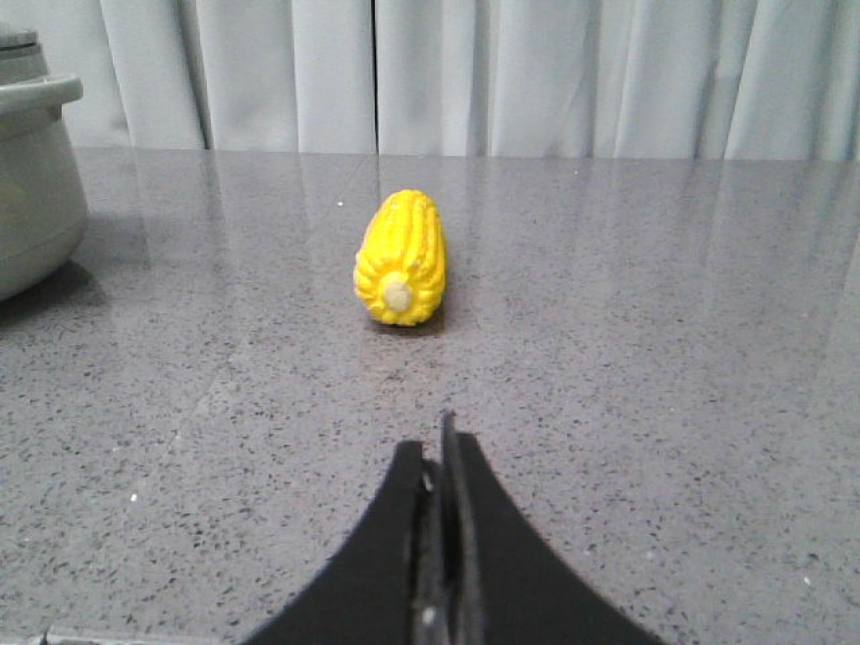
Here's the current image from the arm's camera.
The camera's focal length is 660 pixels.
<question>how much sideways and how much vertical for the gripper to target the pot handle
A rough figure will do. Spell it out.</question>
<answer>Left: nineteen centimetres and up: six centimetres.</answer>
<question>quick check: the corn left or right of the tool tip</question>
<answer>Left.</answer>
<question>From the camera, how far is the pot handle? A rough figure will do. Spell it out.</question>
<answer>Thirty-two centimetres.</answer>
<question>Approach-axis distance from fingertips to the corn, please. A rough figure will do. Spell it out.</question>
<answer>Twenty-two centimetres.</answer>
